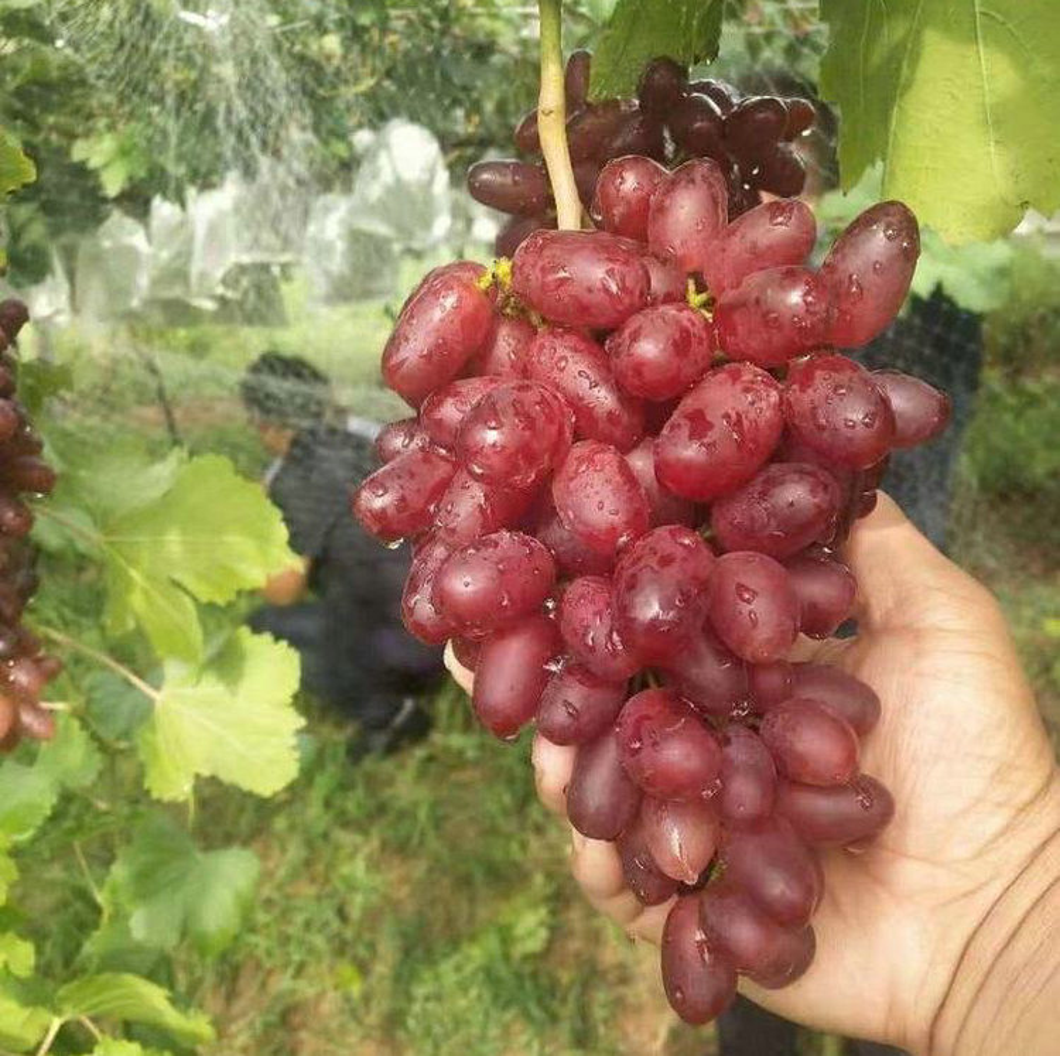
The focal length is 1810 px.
longest dimension the grape bunch at (x=663, y=530)
Measure in inches. Answer: Maybe 8 inches.
For my lab report, what is the width of the grape bunch at (x=663, y=530), in inches? Answer: 6 inches, roughly.
I need the actual distance from the ripe purple grape at (x=871, y=272) to the grape bunch at (x=663, y=530), not the on-screen one. Measure in inches. Answer: The distance is about 3 inches.
how far away is the ripe purple grape at (x=871, y=272) from the camera in this shot
Measure in inches. Answer: Roughly 17 inches.
